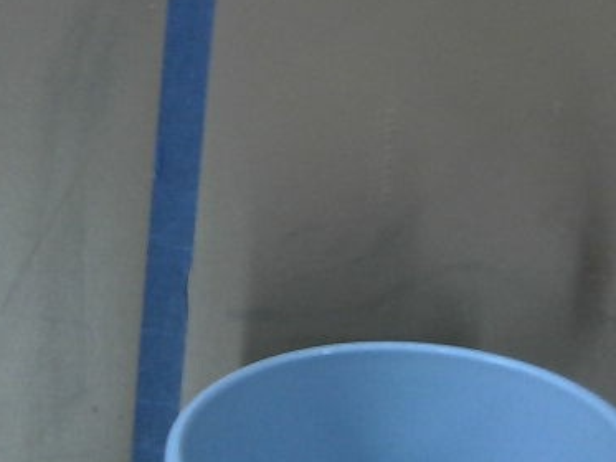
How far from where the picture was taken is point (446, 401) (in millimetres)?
161

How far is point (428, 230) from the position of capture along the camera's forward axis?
0.545 feet

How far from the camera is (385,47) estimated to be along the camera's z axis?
0.16 metres

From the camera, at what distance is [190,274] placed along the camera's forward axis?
0.17 meters

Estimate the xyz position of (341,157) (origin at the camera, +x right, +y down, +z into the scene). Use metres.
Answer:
(0.007, -0.016, 0.165)

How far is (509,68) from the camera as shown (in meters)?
0.16

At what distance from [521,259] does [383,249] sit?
0.03 metres

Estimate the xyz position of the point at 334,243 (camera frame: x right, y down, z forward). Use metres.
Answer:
(0.006, 0.003, 0.167)

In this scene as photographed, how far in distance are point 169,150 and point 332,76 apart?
39mm

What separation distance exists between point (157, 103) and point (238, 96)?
0.057 ft

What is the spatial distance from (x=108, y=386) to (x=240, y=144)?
62mm

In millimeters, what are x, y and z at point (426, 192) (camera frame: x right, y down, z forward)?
(26, -8, 165)

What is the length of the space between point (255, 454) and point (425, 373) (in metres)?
0.04

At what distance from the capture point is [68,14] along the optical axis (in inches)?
6.39

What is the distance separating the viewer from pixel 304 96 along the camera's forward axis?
0.535 ft

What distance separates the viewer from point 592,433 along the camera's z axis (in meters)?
0.15

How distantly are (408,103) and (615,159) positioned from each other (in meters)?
0.05

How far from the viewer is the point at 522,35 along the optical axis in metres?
0.16
